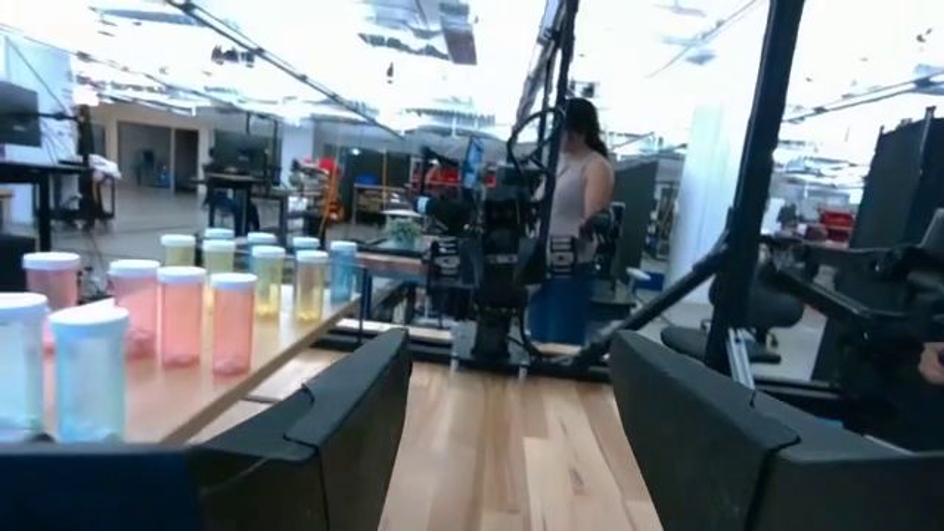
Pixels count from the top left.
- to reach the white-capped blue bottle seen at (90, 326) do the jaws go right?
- no
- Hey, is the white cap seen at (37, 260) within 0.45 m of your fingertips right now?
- yes
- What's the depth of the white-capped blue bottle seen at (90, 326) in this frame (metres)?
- Estimated at 0.190 m.
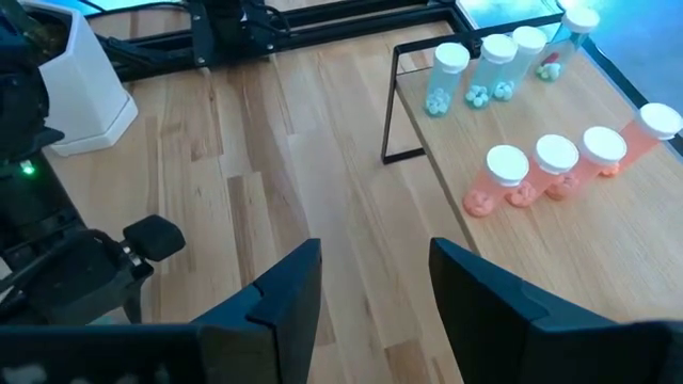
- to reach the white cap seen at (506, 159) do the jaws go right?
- yes
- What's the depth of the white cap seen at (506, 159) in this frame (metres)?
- Estimated at 0.217 m.
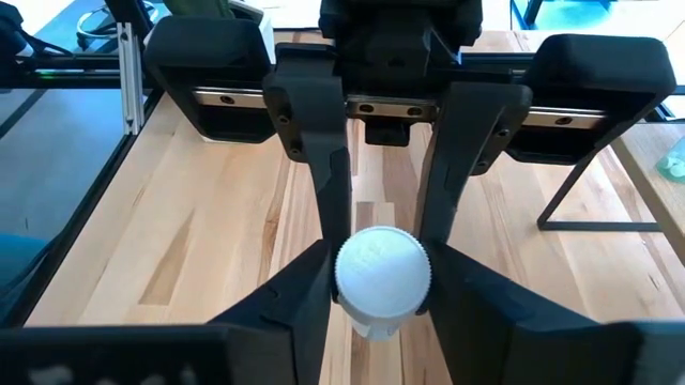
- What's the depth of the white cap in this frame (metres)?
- Estimated at 0.103 m.
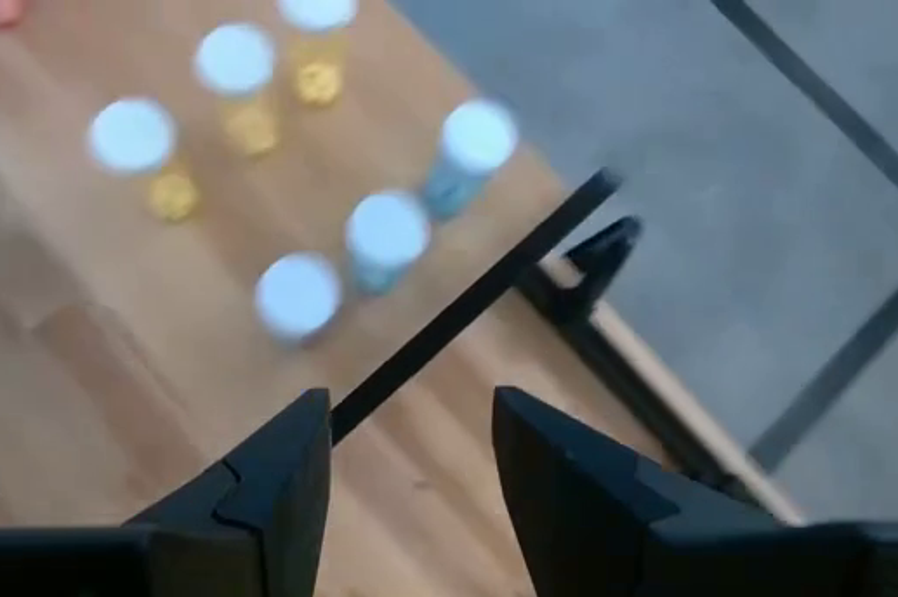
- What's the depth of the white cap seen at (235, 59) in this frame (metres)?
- Estimated at 0.199 m.
